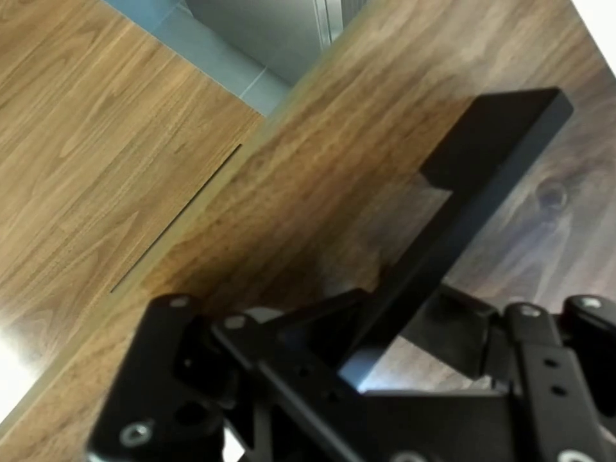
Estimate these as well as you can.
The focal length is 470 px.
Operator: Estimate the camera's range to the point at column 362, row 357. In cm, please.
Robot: 9.8cm
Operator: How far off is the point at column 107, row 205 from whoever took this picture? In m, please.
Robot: 0.557m
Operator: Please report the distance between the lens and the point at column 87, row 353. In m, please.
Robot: 0.131m
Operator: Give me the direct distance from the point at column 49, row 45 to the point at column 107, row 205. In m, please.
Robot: 0.269m
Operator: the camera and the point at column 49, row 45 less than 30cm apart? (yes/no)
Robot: no
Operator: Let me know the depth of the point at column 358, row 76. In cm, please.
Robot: 13.8cm
